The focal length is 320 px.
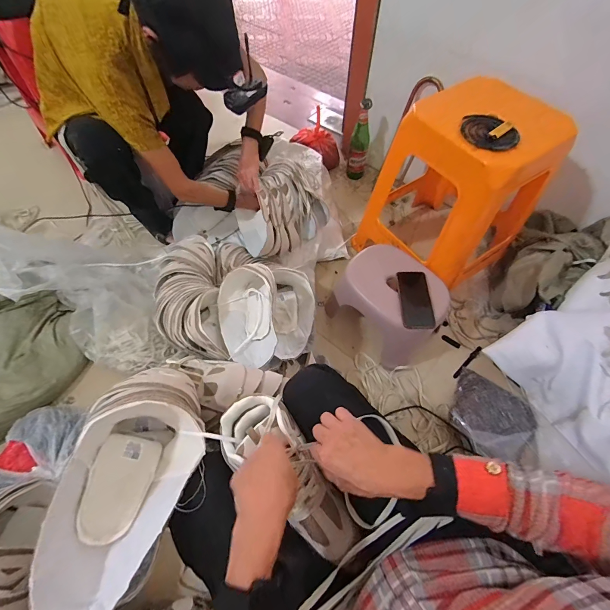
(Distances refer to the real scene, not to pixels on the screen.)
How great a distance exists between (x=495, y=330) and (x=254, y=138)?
93.6 cm

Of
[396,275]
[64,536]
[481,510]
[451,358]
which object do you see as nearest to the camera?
[481,510]

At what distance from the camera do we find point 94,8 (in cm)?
62.9

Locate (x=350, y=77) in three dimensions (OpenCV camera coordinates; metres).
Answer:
(0.175, -0.874, 1.220)

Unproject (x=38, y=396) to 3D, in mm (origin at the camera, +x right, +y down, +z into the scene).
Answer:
(-717, 248, 853)

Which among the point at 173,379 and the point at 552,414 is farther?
the point at 552,414

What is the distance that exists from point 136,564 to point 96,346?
0.666 m

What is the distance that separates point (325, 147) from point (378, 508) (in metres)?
1.241

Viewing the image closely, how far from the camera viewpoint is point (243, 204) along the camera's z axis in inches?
40.80

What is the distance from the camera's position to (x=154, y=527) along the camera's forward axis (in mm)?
412

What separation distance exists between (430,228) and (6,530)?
140.8cm

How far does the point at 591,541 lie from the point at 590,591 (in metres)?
0.109

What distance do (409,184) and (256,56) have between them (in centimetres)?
152.8

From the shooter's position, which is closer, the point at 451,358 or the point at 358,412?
the point at 358,412

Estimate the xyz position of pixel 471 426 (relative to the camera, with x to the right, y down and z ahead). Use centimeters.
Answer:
(41.1, 30.0, 78.1)

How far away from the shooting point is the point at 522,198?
0.866 meters

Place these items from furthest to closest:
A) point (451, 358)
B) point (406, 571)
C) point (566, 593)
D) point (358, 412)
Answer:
point (451, 358), point (358, 412), point (406, 571), point (566, 593)

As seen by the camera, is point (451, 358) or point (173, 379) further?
point (451, 358)

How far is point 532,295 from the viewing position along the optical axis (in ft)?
2.879

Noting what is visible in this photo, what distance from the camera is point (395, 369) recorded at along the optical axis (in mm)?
913

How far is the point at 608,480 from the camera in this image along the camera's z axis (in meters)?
0.665

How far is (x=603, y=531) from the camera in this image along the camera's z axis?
0.274 m

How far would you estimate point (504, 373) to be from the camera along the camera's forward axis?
36.14 inches
